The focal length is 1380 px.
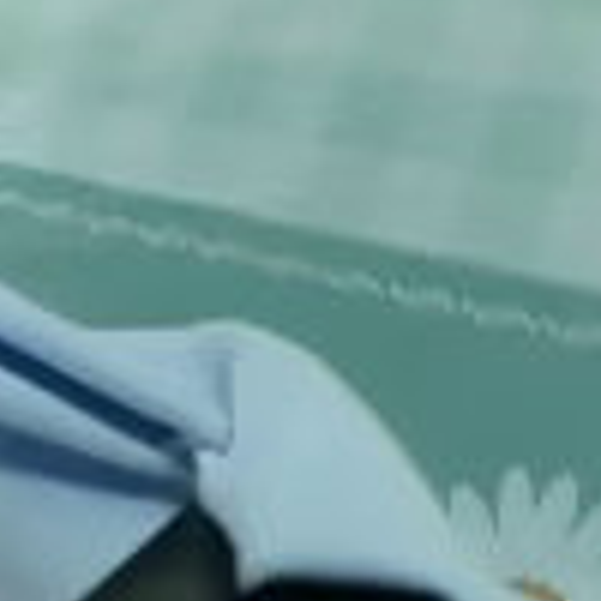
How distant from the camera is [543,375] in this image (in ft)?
1.739

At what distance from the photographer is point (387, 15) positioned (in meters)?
0.610

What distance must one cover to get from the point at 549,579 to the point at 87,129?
1.038ft

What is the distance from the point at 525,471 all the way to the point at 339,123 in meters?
0.177

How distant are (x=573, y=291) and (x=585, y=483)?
0.074m

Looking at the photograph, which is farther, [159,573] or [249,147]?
[249,147]

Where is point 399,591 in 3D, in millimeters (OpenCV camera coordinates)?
(11, 32, 153)

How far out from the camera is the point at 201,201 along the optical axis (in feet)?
2.066

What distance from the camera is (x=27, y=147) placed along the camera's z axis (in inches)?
27.24

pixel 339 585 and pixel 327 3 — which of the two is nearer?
pixel 339 585

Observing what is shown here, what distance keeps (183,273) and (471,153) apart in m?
0.142

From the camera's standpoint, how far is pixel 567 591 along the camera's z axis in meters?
0.506

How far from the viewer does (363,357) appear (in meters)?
0.569

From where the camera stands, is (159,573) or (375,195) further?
(375,195)

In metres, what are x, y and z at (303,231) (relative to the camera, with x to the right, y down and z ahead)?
(0.001, -0.030, 0.599)

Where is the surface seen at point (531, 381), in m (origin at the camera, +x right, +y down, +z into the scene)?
(0.088, 0.031, 0.532)

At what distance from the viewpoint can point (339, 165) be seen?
0.599 meters

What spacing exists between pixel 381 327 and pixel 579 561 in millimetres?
124

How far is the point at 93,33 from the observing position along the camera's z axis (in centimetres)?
69.5

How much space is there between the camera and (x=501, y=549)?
1.708ft
